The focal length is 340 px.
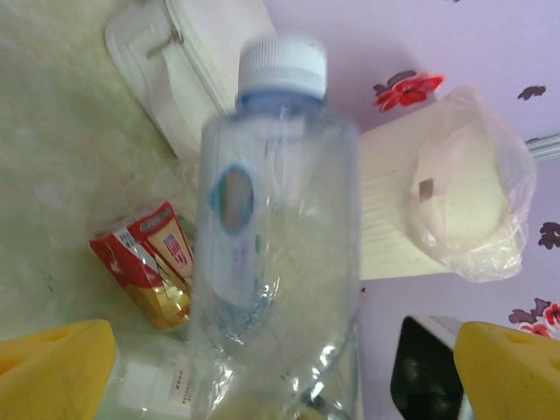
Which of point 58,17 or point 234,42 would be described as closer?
point 58,17

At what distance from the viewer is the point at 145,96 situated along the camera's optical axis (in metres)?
0.333

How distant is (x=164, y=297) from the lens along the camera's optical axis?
0.850 feet

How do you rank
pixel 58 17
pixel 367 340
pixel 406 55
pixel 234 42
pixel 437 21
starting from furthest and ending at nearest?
pixel 367 340
pixel 406 55
pixel 437 21
pixel 234 42
pixel 58 17

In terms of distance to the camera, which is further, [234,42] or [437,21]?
[437,21]

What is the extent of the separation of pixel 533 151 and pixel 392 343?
1.644 ft

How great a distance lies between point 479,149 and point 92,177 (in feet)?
1.278

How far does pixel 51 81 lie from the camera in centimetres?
27.2

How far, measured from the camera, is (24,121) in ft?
0.811

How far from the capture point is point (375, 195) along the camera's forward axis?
1.460 feet

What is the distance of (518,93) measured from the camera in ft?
2.002

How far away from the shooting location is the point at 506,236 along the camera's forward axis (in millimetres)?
383

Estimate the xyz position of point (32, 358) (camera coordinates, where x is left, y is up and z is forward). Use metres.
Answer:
(0.050, -0.030, 0.069)

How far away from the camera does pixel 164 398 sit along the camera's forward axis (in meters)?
0.228

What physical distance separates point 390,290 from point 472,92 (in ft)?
1.579

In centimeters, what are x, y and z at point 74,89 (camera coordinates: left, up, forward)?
(17.4, 10.2, 28.8)

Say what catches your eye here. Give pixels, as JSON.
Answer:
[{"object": "clear plastic bottle", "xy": [276, 246]}]

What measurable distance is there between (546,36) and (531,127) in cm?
22.2
